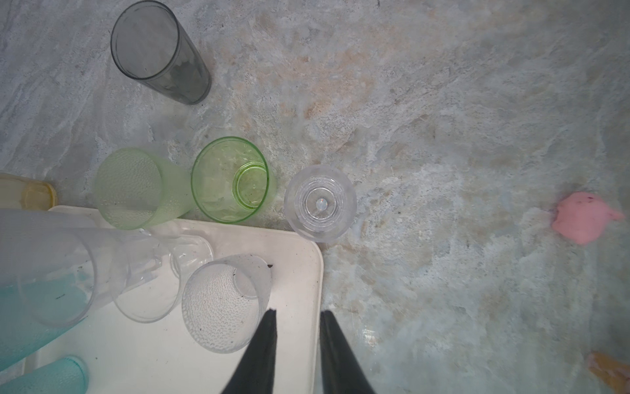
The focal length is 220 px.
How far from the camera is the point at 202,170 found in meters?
0.21

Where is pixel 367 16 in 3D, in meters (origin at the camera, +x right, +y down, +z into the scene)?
(0.083, -0.204, 0.267)

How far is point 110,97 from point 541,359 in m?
0.60

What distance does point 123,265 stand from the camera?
0.728ft

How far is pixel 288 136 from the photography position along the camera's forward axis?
27.5cm

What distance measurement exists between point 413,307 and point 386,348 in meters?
0.05

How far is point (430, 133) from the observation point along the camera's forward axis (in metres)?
0.25

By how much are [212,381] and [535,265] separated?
1.276 feet

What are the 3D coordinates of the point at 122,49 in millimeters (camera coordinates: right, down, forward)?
(-181, -143, 228)

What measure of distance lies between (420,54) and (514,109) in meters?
0.12

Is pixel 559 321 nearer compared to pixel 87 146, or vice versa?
pixel 559 321

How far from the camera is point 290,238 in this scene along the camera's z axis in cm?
26.5

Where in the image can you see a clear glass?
(320, 204)

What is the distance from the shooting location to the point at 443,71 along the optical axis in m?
0.25

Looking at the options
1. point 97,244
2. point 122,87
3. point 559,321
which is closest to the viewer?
point 97,244

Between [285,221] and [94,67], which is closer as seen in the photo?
[285,221]

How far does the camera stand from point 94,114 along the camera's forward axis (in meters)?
0.31

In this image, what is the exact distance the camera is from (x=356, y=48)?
10.52 inches
